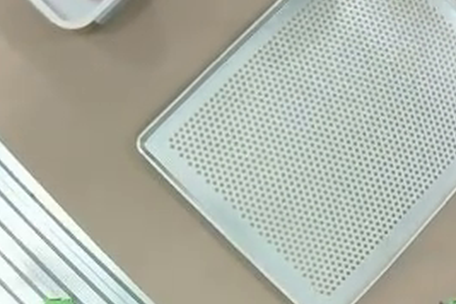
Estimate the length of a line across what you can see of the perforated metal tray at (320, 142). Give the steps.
Real size ≈ 30.4 cm
Edges: (253, 28), (436, 212)
Apparent size = √((436 - 253)² + (212 - 28)²) = 260 px
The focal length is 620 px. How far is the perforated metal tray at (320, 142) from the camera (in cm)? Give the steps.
Depth = focal length · real size / apparent size = 620 · 30.4 / 260 = 72.5 cm
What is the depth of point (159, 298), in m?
0.68
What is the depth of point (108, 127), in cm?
69.2
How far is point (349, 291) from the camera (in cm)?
68.7
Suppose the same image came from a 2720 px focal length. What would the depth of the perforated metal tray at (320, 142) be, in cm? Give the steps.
Depth = focal length · real size / apparent size = 2720 · 30.4 / 260 = 318.0 cm
